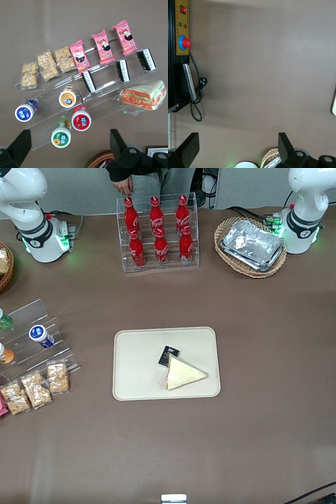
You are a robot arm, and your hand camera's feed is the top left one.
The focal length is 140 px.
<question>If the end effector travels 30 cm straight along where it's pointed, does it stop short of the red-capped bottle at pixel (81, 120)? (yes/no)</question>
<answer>no</answer>
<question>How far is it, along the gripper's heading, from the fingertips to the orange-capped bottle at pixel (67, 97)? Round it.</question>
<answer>27 cm</answer>
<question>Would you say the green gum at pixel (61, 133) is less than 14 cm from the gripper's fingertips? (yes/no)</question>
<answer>no</answer>
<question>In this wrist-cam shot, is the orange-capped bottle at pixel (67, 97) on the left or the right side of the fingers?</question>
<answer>left</answer>
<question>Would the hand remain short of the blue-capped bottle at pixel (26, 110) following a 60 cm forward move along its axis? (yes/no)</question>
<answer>no</answer>
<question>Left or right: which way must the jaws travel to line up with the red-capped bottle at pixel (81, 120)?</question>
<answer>right</answer>
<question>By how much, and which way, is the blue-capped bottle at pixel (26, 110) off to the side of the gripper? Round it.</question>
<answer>16 cm left</answer>
